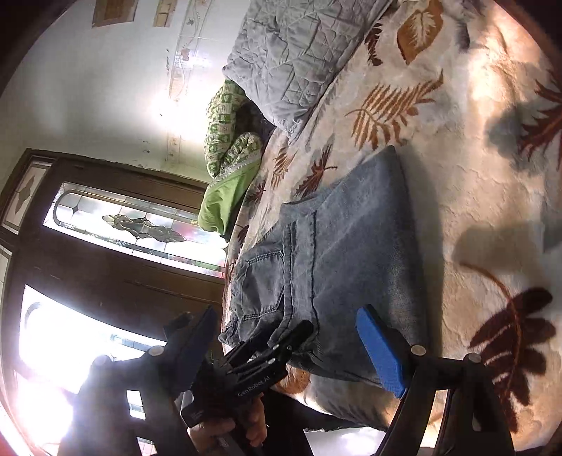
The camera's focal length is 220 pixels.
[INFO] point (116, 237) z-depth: 97 centimeters
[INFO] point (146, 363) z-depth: 6 centimeters
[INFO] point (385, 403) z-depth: 12 centimeters
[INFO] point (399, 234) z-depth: 13 centimeters
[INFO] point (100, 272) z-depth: 85 centimeters
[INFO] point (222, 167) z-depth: 72 centimeters
